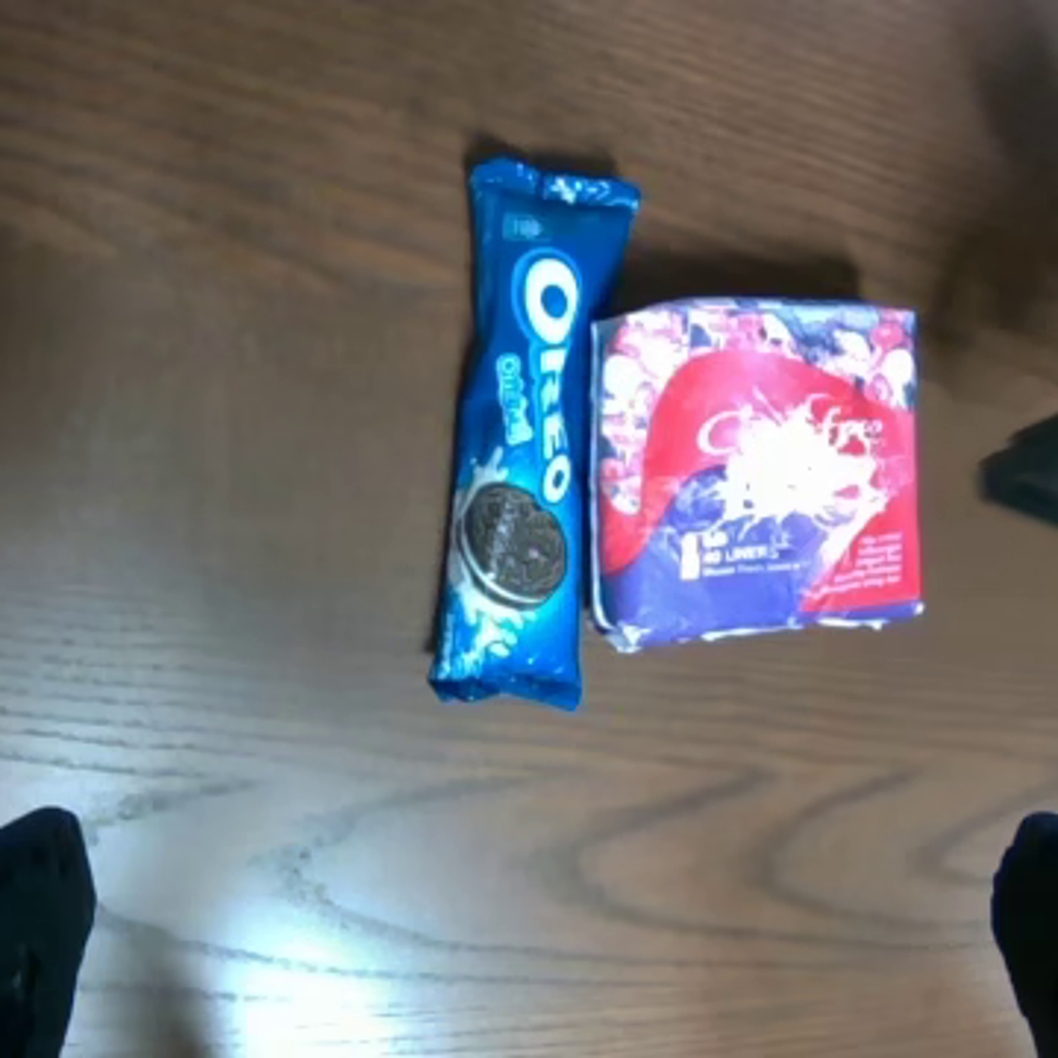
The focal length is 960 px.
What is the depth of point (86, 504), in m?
0.32
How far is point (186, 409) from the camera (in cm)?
33.0
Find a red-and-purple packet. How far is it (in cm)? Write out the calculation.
Pixel: (753, 392)
Edge pixels: (751, 302), (759, 631)
Span in pixels = sqrt((759 - 751)^2 + (631 - 302)^2) = 329 px
Actual span: about 11.9 cm
Distance from the camera = focal length * actual span / span in pixels = 960 * 11.9 / 329 = 34.7 cm
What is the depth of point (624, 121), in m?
0.37
